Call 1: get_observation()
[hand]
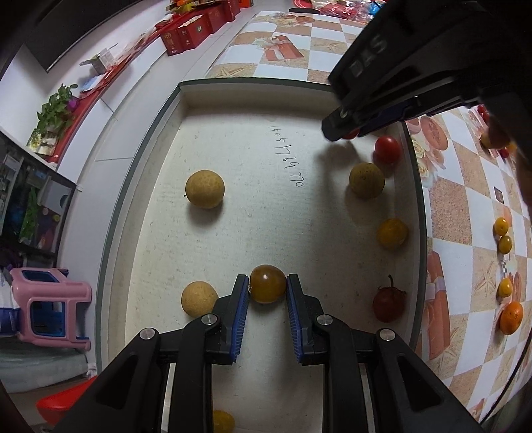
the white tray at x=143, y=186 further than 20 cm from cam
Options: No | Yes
No
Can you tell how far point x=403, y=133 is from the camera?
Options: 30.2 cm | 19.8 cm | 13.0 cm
13.0 cm
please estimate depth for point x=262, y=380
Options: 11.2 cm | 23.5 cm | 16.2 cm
11.2 cm
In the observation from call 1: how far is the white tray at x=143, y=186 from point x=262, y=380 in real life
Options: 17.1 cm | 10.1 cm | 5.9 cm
17.1 cm
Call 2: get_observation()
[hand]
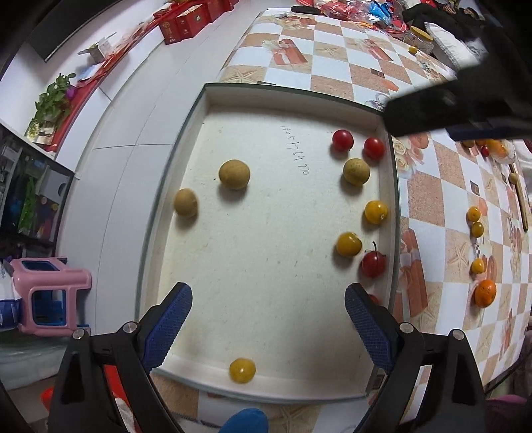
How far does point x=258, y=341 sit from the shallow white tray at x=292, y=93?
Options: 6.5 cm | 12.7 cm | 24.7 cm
24.7 cm
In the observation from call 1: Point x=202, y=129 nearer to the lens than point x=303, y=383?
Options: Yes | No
No
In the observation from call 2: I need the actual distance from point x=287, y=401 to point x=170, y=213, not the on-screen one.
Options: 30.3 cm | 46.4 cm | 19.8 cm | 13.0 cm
19.8 cm
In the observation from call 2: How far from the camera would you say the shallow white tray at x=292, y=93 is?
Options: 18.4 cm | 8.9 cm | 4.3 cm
18.4 cm
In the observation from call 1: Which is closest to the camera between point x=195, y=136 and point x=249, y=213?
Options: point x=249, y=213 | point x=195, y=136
point x=249, y=213
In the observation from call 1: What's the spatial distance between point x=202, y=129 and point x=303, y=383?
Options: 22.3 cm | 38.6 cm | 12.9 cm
22.3 cm
